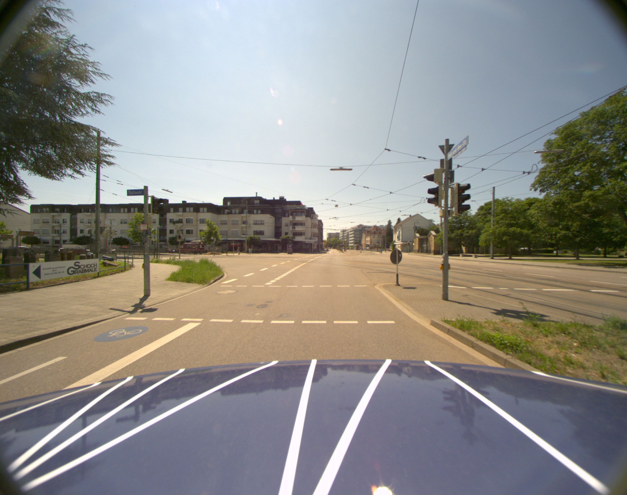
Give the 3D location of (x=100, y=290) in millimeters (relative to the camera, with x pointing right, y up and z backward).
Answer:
(-7631, -1445, -7841)

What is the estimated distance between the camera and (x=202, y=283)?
31.7 ft

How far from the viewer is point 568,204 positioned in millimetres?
17763

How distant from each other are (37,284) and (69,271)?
117 centimetres

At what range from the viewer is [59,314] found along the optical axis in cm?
535

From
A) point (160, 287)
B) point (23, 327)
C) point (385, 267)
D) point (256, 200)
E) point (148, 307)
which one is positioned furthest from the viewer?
point (256, 200)

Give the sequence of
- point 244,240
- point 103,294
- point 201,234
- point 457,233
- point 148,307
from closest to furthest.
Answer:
point 148,307 < point 103,294 < point 457,233 < point 201,234 < point 244,240

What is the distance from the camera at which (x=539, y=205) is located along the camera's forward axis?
66.3 feet

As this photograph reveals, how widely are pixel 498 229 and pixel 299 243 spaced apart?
45.0 metres

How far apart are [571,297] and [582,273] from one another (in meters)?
13.1

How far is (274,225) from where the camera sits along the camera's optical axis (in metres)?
62.6

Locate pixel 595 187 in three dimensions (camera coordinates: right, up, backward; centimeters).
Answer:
(2217, 489, -1739)

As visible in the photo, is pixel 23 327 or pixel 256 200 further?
pixel 256 200

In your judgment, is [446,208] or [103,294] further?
[103,294]

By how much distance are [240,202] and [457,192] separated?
6184 centimetres

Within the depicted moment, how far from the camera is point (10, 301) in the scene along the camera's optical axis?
5.99m

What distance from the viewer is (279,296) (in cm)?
780

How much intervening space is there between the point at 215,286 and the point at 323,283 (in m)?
4.97

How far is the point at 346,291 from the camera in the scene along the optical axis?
8800 millimetres

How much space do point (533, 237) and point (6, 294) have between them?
41.8m

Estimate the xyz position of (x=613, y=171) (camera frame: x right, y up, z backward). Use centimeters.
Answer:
(2245, 585, -1653)

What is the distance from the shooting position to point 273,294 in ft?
26.5

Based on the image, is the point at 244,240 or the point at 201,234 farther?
the point at 244,240
